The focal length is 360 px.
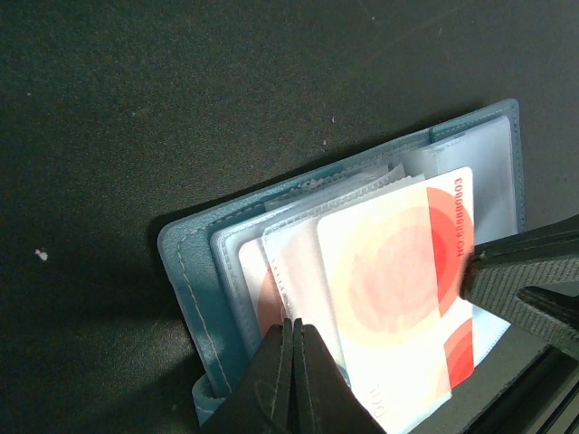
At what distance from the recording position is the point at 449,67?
0.138m

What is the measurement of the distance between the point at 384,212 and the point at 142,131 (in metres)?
0.067

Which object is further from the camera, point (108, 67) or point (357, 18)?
point (357, 18)

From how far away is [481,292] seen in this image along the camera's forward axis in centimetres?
11.6

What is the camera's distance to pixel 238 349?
0.094 meters

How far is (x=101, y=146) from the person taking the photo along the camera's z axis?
7.6 centimetres

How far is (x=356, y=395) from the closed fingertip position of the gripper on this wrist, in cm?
3.3

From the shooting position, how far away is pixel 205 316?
0.291ft

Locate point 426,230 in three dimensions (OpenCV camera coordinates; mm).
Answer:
(42, 3, 111)

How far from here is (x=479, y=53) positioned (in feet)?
0.488

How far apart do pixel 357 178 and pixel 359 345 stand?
0.166ft

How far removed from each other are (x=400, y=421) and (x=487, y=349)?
52 mm

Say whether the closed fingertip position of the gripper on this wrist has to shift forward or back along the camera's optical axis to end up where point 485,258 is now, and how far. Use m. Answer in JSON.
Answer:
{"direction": "forward", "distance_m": 0.027}

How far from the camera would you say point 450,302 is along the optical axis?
12.2 centimetres

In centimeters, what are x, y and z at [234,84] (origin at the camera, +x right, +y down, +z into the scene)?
(-1.4, -3.5, 9.1)

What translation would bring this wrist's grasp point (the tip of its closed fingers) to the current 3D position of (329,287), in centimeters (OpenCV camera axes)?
(1.0, -1.4, 0.3)

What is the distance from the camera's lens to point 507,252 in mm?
120

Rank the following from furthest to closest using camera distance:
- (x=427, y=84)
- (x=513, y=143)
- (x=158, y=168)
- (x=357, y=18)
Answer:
(x=513, y=143) > (x=427, y=84) > (x=357, y=18) > (x=158, y=168)

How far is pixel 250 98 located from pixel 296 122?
16 mm

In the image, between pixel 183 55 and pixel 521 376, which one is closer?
pixel 183 55

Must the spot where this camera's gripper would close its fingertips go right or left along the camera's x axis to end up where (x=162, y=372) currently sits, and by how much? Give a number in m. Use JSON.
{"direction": "left", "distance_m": 0.032}

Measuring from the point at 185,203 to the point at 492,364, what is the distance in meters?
0.180

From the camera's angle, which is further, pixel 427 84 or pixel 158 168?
pixel 427 84

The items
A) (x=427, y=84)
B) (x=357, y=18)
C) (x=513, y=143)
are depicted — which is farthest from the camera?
(x=513, y=143)

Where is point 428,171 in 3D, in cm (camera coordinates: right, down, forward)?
(4.7, -1.7, 12.1)

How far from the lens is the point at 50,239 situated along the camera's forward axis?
0.072 metres

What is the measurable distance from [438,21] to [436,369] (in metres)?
0.128
